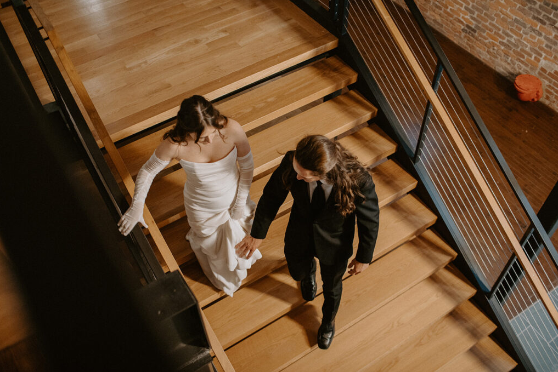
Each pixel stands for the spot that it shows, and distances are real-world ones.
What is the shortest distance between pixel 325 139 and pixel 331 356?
5.42 ft

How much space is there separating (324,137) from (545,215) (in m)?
1.80

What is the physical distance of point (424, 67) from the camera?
587 centimetres

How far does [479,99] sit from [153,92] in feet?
14.7

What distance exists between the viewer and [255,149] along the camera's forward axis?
2980mm

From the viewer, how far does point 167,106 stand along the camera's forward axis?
2.85m

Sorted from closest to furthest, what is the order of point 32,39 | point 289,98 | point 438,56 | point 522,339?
point 32,39 < point 438,56 < point 289,98 < point 522,339

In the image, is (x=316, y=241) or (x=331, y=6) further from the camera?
(x=331, y=6)

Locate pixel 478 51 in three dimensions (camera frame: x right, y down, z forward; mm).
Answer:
(2888, -1949, 6205)

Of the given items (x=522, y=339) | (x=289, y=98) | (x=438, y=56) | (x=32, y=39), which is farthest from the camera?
(x=522, y=339)

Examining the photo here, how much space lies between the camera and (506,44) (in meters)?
5.74

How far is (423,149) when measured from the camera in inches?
195

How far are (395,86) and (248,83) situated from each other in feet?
10.9

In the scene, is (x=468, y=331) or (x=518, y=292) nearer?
(x=468, y=331)

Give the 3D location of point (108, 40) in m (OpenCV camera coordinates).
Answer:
(-1.35, -1.15, 3.38)

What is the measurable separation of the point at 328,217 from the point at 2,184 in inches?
72.7

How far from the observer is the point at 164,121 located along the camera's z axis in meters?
2.89

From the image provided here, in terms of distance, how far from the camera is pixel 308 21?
344 cm

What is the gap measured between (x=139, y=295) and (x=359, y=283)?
282 cm

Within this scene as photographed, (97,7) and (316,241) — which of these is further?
(97,7)

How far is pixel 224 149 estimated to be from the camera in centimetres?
214

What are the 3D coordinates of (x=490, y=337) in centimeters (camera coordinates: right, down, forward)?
(162, 116, 328)

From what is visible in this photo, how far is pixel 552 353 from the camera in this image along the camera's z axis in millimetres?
3547
